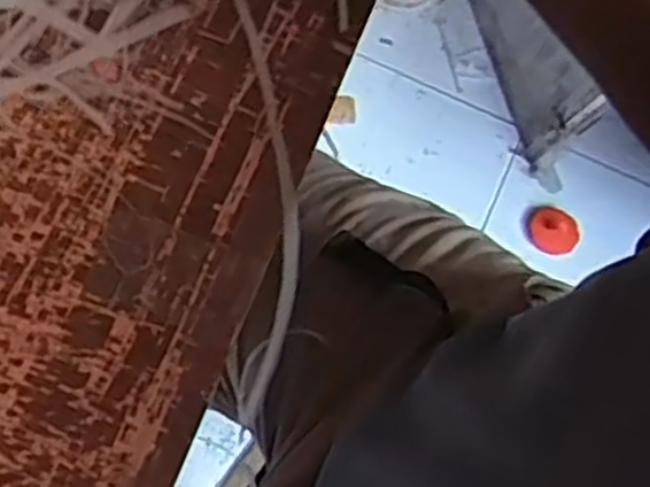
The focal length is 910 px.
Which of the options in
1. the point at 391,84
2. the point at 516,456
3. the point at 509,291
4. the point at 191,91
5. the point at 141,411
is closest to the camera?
the point at 516,456

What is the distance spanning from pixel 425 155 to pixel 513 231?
178mm

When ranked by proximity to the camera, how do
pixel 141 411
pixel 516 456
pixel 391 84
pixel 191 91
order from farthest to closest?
pixel 391 84 → pixel 191 91 → pixel 141 411 → pixel 516 456

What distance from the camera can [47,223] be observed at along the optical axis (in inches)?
17.37

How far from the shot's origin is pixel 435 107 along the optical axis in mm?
1493

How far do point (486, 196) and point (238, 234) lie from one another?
1.056 m

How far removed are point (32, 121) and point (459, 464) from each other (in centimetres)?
26.2

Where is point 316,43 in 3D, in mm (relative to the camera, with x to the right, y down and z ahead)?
(-5, -108, 489)

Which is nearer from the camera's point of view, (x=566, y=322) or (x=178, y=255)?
(x=566, y=322)

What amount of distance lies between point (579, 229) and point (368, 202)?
0.828 m

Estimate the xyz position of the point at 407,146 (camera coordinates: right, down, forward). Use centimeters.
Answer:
(13.0, -15.6, 147.4)

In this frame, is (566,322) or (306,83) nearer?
(566,322)

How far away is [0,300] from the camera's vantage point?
1.400ft

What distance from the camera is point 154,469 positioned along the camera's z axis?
422 mm

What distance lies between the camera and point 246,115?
47.3 cm

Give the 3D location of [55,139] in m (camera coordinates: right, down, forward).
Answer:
(-0.138, -0.053, 0.452)

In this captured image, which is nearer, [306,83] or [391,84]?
[306,83]

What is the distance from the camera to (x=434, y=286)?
63.8cm

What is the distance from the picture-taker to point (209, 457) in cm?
129.3

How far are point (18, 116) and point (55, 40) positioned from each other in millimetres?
47

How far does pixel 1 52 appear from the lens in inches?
17.41

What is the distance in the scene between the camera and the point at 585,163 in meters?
1.425

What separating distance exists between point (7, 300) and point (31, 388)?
0.044m
